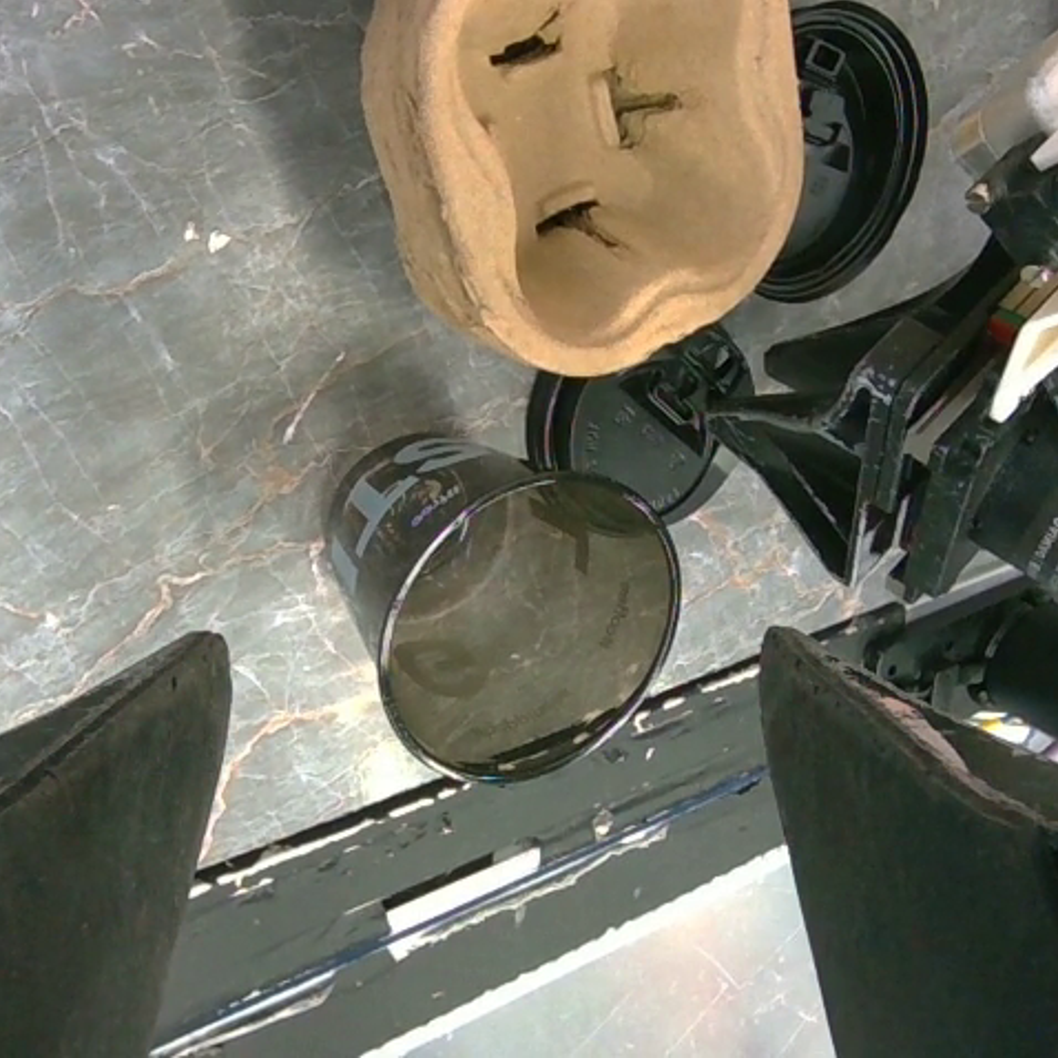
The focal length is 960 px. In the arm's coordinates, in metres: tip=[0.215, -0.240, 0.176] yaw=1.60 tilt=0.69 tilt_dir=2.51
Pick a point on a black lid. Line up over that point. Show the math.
Black lid: pixel (862, 74)
Spot straight below the gripper: (240, 421)
Error right in the image ≈ 0.215 m
Error up in the image ≈ 0.102 m
Image right, in the arm's axes = (cos(yaw), sin(yaw)) = (cos(1.60), sin(1.60)) = (-0.029, 1.000)
Image up, in the arm's axes = (-sin(yaw), cos(yaw)) = (-1.000, -0.029)
Move = error right · image right + error up · image up = 0.215 · (-0.029, 1.000) + 0.102 · (-1.000, -0.029) = (-0.108, 0.212) m
New position = tip + move = (0.215, -0.240) + (-0.108, 0.212) = (0.107, -0.028) m
Length of the move = √((-0.108)² + 0.212²) = 0.238 m
Lined up already (within 0.02 m)? 0.238 ≥ 0.02, so no
